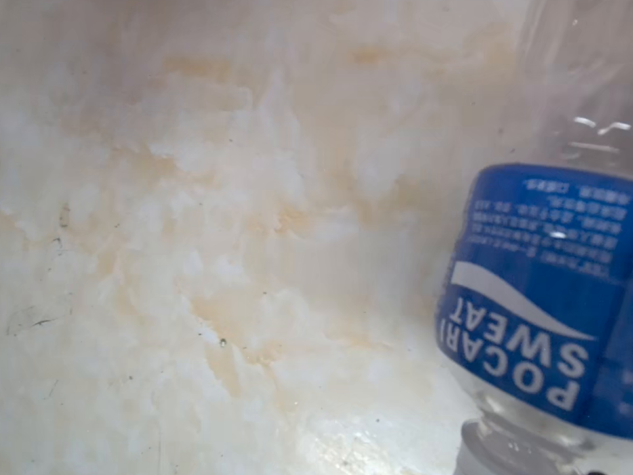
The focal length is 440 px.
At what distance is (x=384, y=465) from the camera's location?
16.5 centimetres

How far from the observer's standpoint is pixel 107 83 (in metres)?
0.27

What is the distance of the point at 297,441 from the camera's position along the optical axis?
0.611 feet

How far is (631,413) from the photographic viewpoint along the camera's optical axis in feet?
0.26

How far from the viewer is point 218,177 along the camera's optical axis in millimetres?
223

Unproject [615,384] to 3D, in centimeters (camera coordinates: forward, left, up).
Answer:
(8.0, -5.9, -2.7)

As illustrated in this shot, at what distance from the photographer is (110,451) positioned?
0.808ft

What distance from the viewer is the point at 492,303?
3.63 inches

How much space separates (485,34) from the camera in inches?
6.27

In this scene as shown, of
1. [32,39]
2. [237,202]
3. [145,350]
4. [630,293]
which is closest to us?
[630,293]

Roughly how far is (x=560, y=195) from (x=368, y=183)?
3.88 inches

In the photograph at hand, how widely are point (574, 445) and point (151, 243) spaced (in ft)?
0.70

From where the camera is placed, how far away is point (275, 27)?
212mm

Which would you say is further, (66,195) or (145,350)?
(66,195)

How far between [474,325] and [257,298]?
4.92 inches

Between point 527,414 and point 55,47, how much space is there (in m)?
0.34

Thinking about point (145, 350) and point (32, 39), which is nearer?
point (145, 350)

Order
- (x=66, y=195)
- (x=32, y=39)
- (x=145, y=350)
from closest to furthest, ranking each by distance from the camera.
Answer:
1. (x=145, y=350)
2. (x=66, y=195)
3. (x=32, y=39)

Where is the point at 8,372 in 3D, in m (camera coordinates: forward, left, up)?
(0.304, 0.196, -0.082)

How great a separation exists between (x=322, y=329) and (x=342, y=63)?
106mm

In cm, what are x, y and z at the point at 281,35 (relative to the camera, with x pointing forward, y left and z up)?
(21.0, 1.5, 8.8)

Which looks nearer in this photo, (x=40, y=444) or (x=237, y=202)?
(x=237, y=202)
